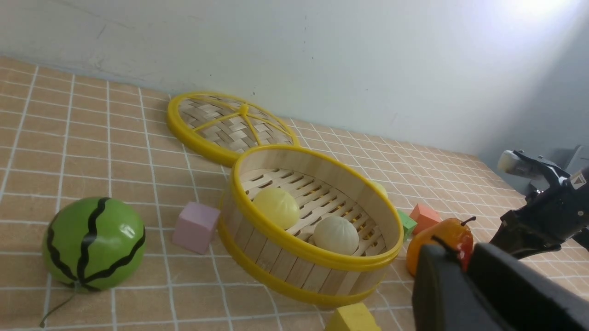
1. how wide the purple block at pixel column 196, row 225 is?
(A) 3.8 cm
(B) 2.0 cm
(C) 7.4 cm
A
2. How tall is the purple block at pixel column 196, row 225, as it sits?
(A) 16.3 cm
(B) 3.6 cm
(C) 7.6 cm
B
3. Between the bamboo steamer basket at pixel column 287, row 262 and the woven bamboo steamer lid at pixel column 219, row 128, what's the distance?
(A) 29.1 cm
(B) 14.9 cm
A
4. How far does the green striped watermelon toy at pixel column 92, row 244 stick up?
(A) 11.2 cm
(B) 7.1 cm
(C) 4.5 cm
B
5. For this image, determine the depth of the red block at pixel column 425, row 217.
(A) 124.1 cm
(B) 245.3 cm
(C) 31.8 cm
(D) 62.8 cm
D
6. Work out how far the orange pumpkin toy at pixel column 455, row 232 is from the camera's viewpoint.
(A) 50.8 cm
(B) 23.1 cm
A
